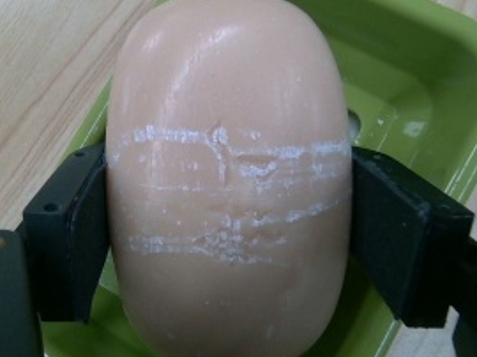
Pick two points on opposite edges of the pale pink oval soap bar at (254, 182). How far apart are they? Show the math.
Physical span ~ 5.2 cm
Edge pixels: (108, 182), (350, 182)
Apparent span = 350 - 108 = 242 px
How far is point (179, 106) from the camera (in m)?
0.074
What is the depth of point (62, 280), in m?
0.069
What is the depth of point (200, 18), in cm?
8.2
